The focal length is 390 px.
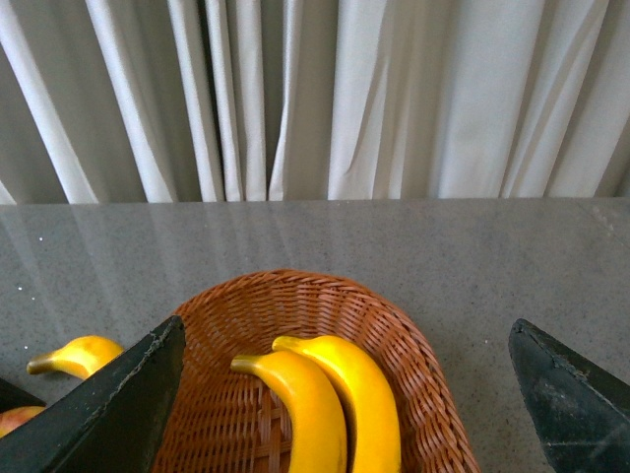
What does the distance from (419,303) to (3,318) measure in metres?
0.47

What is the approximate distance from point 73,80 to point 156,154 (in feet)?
0.52

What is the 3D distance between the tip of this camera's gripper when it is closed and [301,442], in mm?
192

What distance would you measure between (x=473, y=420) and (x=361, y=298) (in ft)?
0.45

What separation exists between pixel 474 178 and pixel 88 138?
62.9 cm

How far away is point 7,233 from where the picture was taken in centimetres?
59.0

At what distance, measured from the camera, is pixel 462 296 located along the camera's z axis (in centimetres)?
45.7

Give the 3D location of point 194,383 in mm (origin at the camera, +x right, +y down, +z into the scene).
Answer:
(-105, 124, 340)

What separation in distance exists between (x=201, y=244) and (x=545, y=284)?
1.484ft

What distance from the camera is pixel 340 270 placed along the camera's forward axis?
1.653ft

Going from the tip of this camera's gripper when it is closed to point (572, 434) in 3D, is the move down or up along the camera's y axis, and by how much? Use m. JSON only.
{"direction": "down", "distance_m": 0.017}

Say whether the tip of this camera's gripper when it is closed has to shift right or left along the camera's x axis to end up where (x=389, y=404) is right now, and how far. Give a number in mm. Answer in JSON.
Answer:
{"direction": "right", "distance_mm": 46}

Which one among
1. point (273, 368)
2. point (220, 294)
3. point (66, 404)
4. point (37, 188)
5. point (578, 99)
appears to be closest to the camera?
point (66, 404)

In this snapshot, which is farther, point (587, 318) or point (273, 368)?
point (587, 318)

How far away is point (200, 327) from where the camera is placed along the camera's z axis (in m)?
0.35

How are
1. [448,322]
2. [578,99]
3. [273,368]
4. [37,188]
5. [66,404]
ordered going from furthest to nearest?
[37,188] → [578,99] → [448,322] → [273,368] → [66,404]

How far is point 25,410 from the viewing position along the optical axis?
0.28 meters

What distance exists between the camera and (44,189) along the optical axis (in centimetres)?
67.9

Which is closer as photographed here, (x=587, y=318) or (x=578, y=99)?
(x=587, y=318)

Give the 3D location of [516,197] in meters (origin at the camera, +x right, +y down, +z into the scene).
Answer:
(0.340, -0.073, 0.658)

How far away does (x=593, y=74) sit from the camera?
0.54m

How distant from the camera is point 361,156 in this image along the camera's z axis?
0.60 m

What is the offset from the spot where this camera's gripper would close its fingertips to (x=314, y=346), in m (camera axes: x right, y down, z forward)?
(-0.008, 0.068, 0.236)

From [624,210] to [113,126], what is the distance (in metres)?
0.83

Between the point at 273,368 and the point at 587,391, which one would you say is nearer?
the point at 587,391

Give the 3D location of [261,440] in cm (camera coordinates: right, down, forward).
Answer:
(-4.1, 15.4, 30.1)

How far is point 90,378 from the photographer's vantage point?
0.240 feet
